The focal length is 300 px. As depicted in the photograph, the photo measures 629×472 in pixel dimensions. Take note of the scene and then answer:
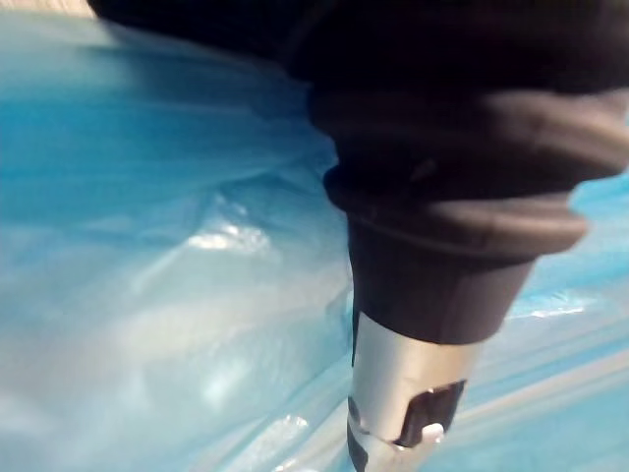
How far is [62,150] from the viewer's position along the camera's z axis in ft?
0.356

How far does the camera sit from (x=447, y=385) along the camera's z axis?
2.88 inches

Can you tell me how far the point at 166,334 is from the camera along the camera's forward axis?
0.409ft

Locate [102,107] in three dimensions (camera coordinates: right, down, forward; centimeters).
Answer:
(-8.3, -5.2, 11.2)

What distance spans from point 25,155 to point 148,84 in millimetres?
51

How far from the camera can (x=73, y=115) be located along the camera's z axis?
11.0 centimetres

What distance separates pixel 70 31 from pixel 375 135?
0.449 feet

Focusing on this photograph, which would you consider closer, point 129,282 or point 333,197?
point 333,197

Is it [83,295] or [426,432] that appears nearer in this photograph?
[426,432]

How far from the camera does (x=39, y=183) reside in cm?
10.8

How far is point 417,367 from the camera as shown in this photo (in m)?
0.071

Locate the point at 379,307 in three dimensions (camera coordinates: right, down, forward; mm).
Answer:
(14, 15, 73)

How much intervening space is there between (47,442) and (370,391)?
0.124 m

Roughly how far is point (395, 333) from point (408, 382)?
13 mm

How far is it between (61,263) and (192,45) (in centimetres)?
9.8

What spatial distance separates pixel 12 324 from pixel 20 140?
67 mm

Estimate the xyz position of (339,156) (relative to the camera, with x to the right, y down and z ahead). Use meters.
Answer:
(0.004, -0.022, 0.074)

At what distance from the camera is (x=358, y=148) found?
67mm

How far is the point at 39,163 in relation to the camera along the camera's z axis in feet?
0.352

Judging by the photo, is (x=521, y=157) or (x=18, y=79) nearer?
(x=521, y=157)

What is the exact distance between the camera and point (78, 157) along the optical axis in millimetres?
110

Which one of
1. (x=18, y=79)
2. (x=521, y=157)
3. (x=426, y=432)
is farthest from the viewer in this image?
(x=18, y=79)

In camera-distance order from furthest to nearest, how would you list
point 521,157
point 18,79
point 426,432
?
point 18,79
point 426,432
point 521,157
